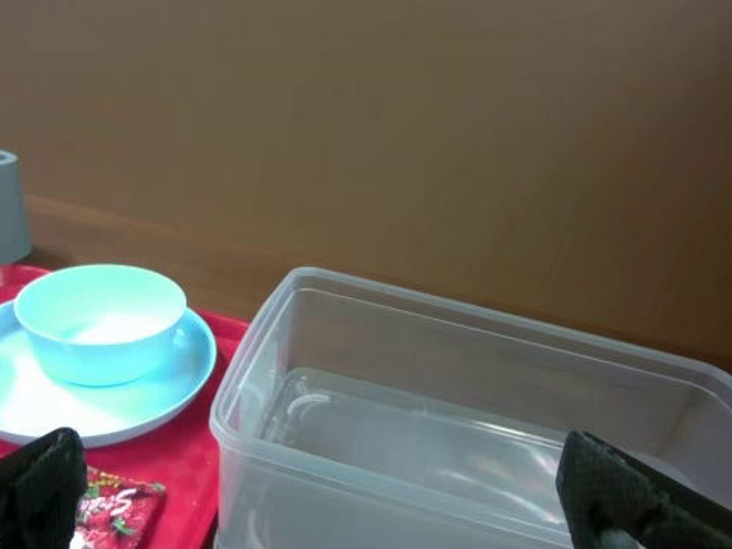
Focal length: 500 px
Q: Along the gripper's pointing direction, how far is the fingertip plane from the tub at pixel (x=479, y=427) in cm?
A: 22.2
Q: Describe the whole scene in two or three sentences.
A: An empty clear plastic container sits on the right, next to a red tray holding a pale blue bowl on a plate, a grey cup-like object and a red packet. Behind them is a plain brown surface. Dark gripper fingers show at the lower left and lower right.
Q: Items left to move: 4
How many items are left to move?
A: 4 items
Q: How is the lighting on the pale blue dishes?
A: They are brightly lit, with washed-out white patches.
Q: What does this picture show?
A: It shows a robot gripper's view of a clear plastic bin beside a red tray with dishes and a small packet on it.
